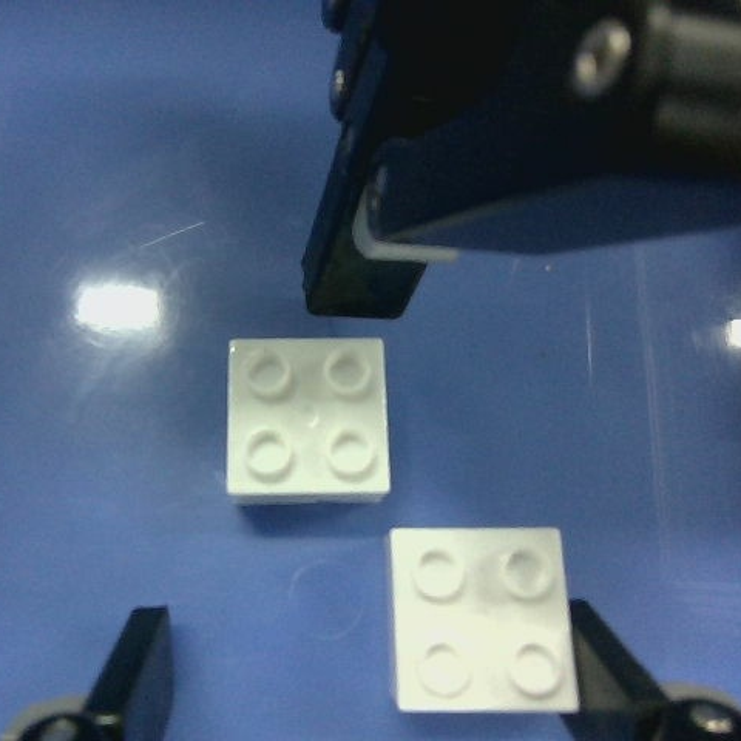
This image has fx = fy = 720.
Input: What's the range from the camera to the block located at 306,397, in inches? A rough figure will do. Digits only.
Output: 6
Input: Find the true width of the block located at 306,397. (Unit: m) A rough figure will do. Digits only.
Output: 0.03
